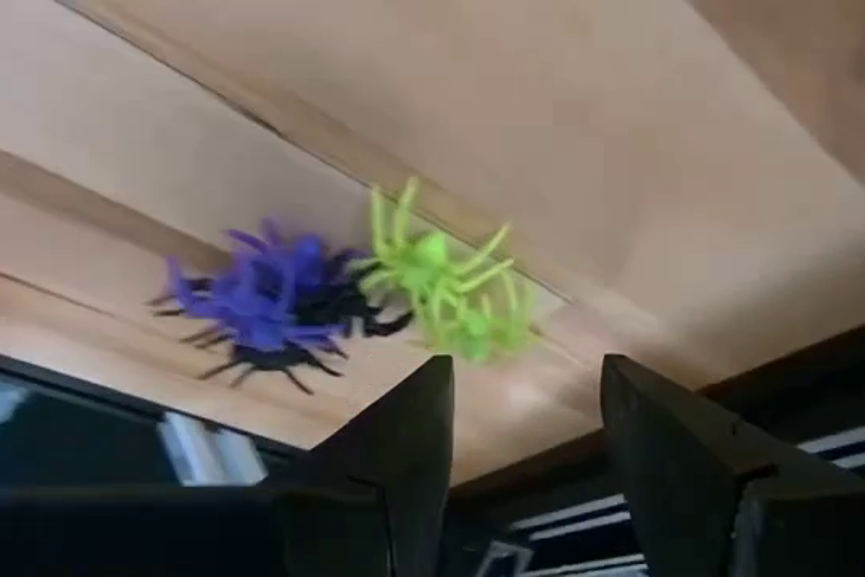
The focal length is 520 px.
<question>The black spider at (x=339, y=319) right or left of gripper?</question>
<answer>Left.</answer>
<question>Considering only straight-line distance, is the purple spider at (x=258, y=295) within 8 cm of the gripper's fingertips? True or false?</question>
<answer>True.</answer>
